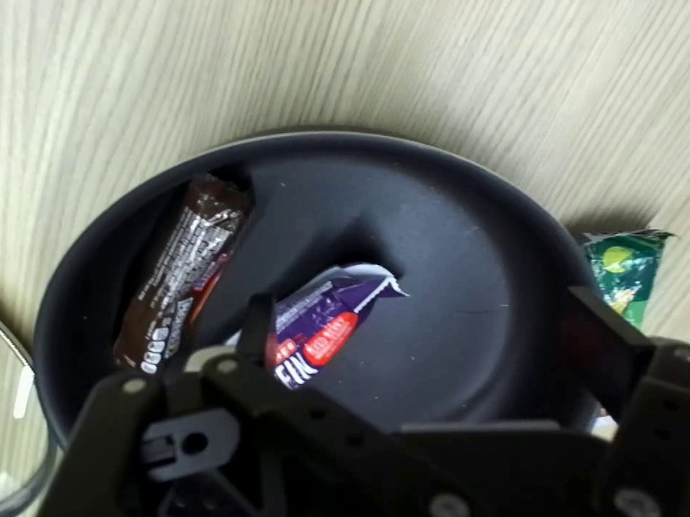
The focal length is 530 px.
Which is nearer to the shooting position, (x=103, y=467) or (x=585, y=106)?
(x=103, y=467)

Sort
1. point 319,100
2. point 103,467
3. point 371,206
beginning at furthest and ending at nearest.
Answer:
point 371,206 → point 319,100 → point 103,467

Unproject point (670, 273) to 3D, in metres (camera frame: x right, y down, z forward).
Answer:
(0.183, 0.008, 0.307)

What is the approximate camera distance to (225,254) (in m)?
0.267

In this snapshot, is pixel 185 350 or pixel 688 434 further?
pixel 185 350

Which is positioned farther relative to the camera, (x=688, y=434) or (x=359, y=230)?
(x=359, y=230)

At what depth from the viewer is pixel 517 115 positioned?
0.258 metres

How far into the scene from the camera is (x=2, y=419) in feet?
1.161

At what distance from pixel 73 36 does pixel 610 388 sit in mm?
250

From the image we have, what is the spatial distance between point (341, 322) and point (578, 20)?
176 millimetres

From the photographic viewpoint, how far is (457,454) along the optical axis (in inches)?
3.65

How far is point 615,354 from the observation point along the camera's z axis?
0.134 m

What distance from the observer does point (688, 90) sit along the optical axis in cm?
25.6

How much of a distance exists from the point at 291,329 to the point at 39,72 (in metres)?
0.172

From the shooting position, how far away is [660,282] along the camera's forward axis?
0.310 m

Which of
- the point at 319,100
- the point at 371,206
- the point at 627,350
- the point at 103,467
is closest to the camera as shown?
the point at 103,467

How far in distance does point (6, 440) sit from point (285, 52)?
33.5 cm

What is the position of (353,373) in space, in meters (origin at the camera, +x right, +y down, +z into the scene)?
(0.005, 0.072, 0.329)

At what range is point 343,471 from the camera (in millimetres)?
80

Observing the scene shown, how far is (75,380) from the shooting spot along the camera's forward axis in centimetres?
27.6

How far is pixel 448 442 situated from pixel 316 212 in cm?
19.1

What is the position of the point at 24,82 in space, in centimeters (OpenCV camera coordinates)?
(-15.1, -8.3, 24.1)

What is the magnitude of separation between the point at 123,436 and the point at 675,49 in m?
0.275
